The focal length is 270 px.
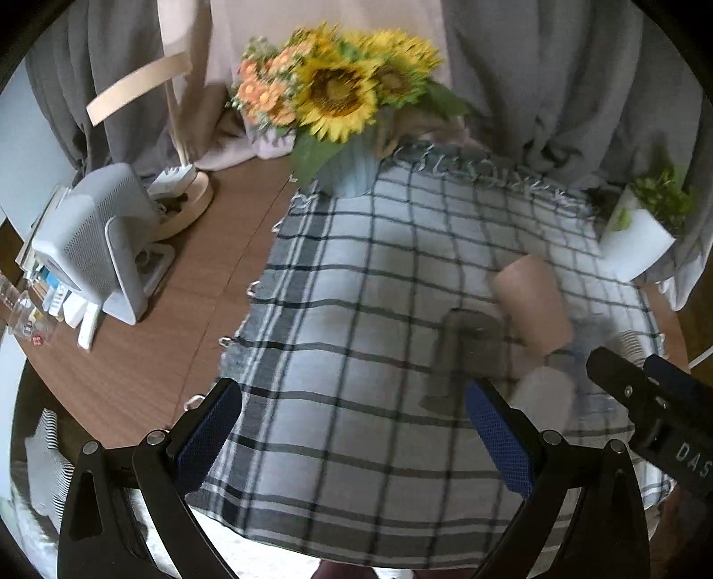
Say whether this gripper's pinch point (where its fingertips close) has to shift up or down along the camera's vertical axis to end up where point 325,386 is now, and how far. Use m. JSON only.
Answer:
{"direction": "down", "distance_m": 0.047}

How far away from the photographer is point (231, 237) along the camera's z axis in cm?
37.4

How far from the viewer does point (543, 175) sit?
0.410m

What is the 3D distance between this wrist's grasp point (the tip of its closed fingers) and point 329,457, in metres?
0.140

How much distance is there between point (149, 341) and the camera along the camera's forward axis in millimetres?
282

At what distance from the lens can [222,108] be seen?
1.420 ft

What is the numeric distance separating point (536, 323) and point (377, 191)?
309 millimetres

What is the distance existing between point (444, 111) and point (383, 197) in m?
0.171

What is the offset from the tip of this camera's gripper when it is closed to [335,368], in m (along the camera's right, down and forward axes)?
(-0.017, 0.030, 0.135)

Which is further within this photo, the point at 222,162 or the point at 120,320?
the point at 222,162

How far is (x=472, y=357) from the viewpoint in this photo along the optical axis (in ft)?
0.884

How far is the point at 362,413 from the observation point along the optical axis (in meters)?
0.242

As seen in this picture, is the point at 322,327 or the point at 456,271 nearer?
the point at 322,327

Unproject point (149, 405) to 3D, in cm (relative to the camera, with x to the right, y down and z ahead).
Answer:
(-23.9, 12.1, 23.9)

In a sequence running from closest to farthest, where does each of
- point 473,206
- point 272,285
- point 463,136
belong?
point 272,285 → point 473,206 → point 463,136

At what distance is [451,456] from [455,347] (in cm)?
11.4

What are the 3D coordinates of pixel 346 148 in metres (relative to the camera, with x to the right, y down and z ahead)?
(-0.009, -0.201, 0.317)

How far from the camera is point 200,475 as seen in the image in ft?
0.213

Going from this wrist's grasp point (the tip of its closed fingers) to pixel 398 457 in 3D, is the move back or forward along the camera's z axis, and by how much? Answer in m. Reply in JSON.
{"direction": "forward", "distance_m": 0.089}

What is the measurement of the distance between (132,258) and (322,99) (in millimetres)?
282

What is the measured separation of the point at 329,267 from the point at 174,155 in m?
0.484

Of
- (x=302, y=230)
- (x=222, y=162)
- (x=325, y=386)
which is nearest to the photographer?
(x=325, y=386)

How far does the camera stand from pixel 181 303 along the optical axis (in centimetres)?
31.2

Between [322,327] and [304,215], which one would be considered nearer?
[322,327]

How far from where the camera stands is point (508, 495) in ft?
0.615

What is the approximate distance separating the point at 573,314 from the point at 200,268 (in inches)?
20.93

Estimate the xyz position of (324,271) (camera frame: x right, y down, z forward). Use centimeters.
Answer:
(-3.5, -3.8, 32.9)
